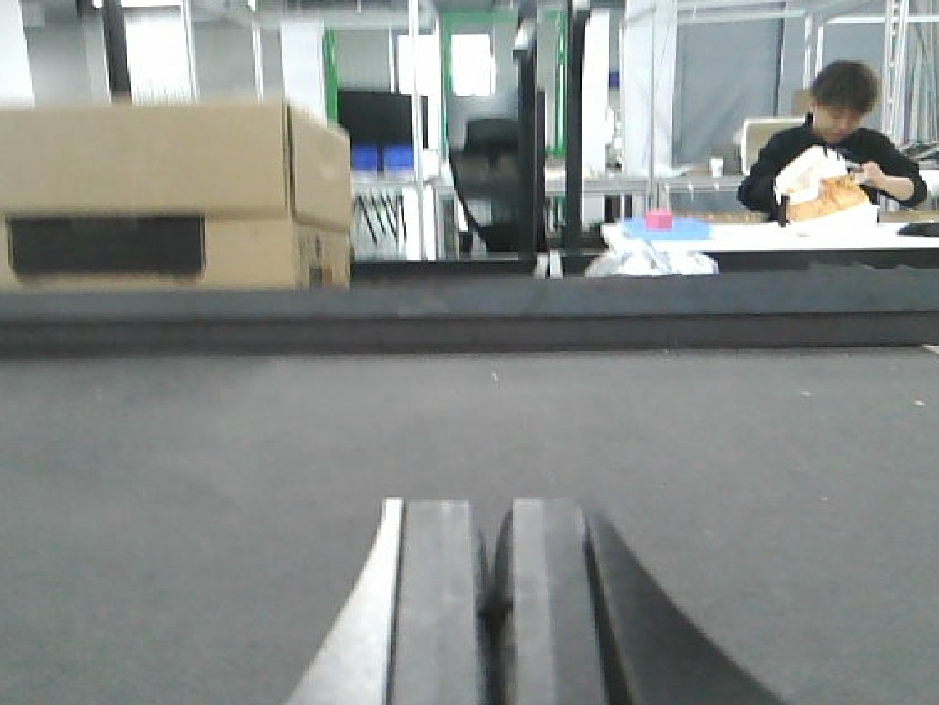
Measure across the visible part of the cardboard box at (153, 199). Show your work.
Real size ≈ 20.4 cm
Edges: (153, 106), (153, 286)
Apparent size = 286 − 106 = 180 px
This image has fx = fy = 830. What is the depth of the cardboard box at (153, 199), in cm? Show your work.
Depth = focal length × real size ÷ apparent size = 830 × 20.4 ÷ 180 = 94.1 cm
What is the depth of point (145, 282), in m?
0.978
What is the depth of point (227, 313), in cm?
95.5
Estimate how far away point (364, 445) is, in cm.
66.7
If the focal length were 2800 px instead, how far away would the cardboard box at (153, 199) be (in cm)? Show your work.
Depth = focal length × real size ÷ apparent size = 2800 × 20.4 ÷ 180 = 317.3 cm
